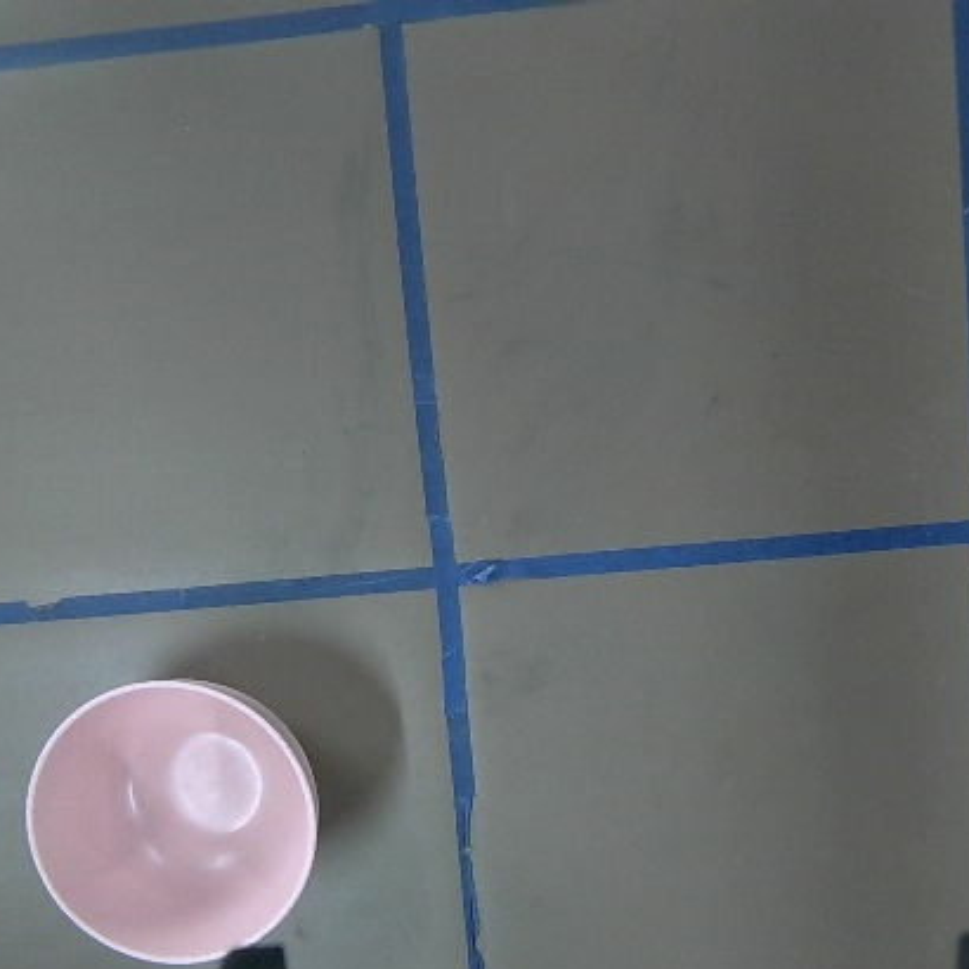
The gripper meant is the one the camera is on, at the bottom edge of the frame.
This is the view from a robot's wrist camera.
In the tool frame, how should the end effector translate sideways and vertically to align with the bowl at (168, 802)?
182 mm left / 83 mm down
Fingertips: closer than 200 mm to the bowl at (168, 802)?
no
